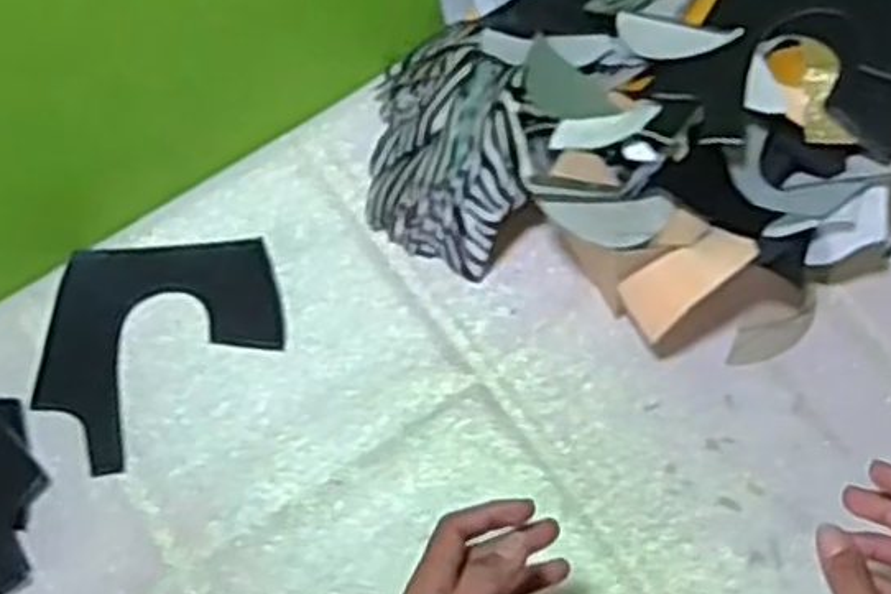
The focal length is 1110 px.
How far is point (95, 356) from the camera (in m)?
0.86
